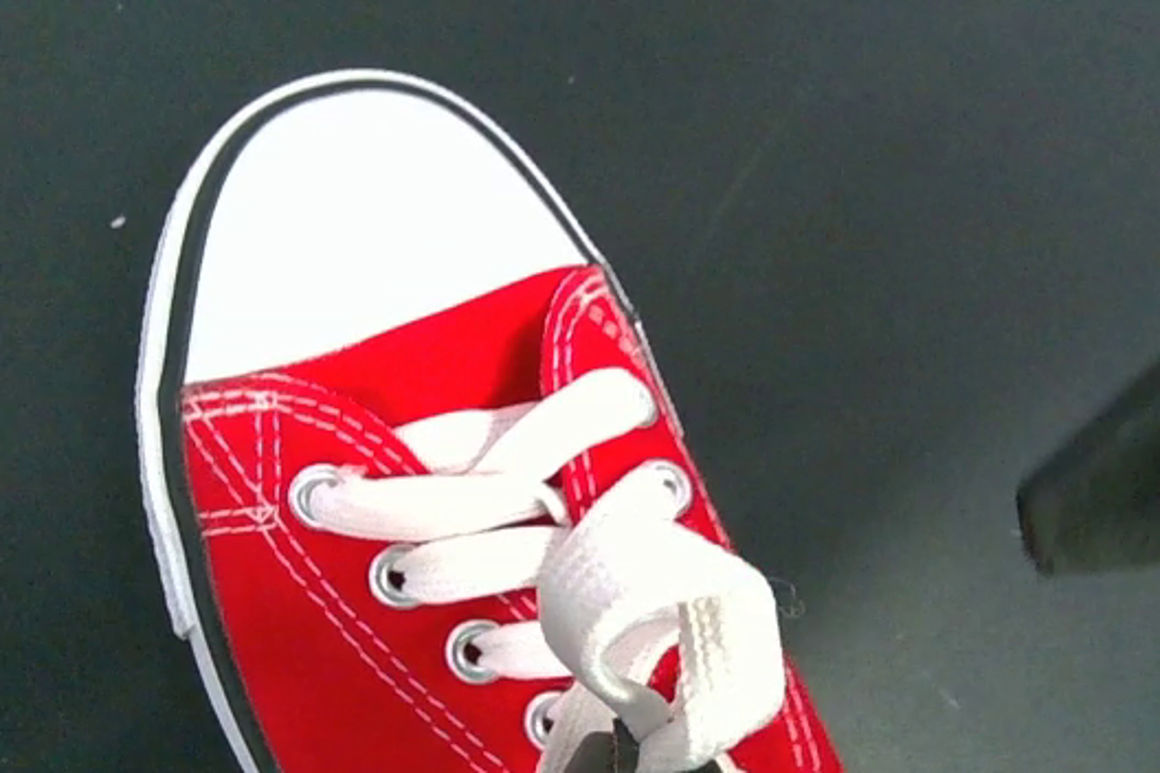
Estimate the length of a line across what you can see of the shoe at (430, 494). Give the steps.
Real size ≈ 8.4 cm
Edge pixels: (172, 617), (663, 385)
Size in the image = √((663 − 172)² + (617 − 385)²) = 543 px
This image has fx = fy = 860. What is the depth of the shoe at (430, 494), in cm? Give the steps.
Distance = focal length × real size ÷ size in the image = 860 × 8.4 ÷ 543 = 13.3 cm
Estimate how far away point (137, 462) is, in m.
0.153
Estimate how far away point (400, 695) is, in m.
0.127
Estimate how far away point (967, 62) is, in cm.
24.9
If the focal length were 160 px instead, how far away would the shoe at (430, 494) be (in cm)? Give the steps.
Distance = focal length × real size ÷ size in the image = 160 × 8.4 ÷ 543 = 2.5 cm
